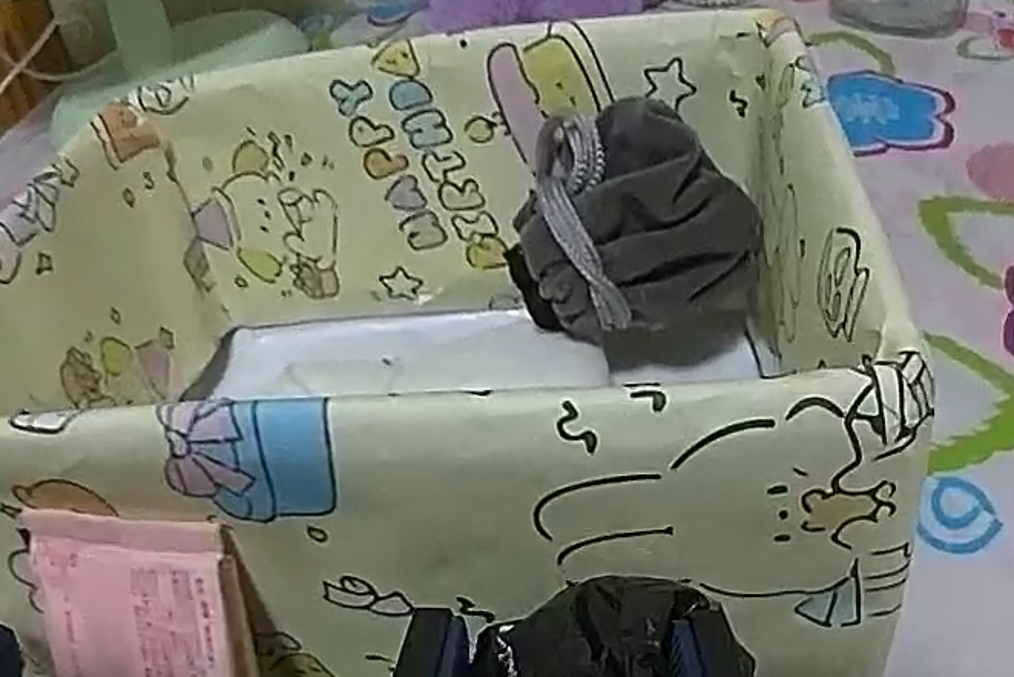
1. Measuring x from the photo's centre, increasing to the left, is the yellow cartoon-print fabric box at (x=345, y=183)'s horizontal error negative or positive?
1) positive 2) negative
1) positive
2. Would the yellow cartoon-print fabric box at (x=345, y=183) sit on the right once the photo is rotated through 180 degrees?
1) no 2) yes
2) yes
